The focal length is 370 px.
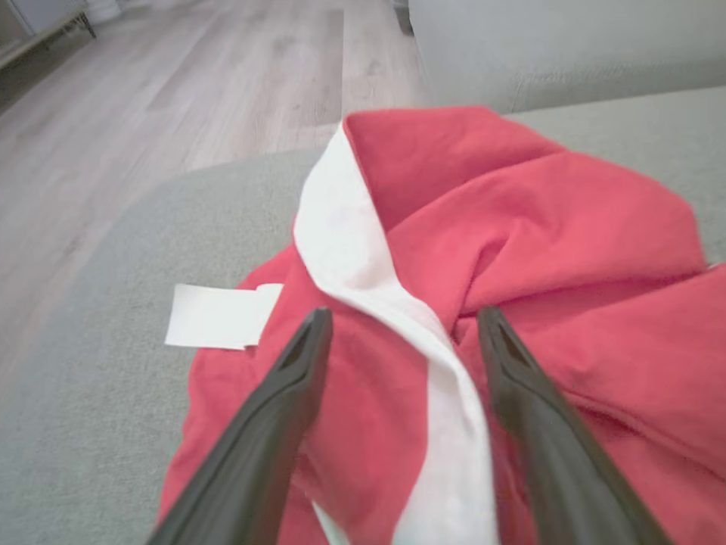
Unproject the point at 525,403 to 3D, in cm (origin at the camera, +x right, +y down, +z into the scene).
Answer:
(3.3, 2.6, 7.1)

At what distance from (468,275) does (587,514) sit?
0.079 meters

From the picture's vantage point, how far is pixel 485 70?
1.698 feet

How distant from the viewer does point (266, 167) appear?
0.332 m

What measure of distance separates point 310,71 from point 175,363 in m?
1.392

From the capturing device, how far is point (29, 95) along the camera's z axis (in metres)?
1.776

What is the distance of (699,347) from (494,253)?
0.211 feet

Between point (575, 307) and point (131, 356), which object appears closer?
point (575, 307)

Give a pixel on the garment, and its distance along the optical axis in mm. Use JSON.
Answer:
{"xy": [562, 303], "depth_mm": 113}

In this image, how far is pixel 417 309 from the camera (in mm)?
114

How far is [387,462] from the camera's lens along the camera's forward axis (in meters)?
0.099

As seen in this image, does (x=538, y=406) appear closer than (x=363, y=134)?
Yes

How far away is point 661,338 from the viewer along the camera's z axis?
3.58 inches

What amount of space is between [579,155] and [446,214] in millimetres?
55

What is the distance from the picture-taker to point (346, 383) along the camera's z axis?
11.0cm

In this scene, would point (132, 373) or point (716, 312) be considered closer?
point (716, 312)

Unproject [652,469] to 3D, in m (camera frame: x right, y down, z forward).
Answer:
(0.076, 0.052, 0.085)

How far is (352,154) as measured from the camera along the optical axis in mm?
134
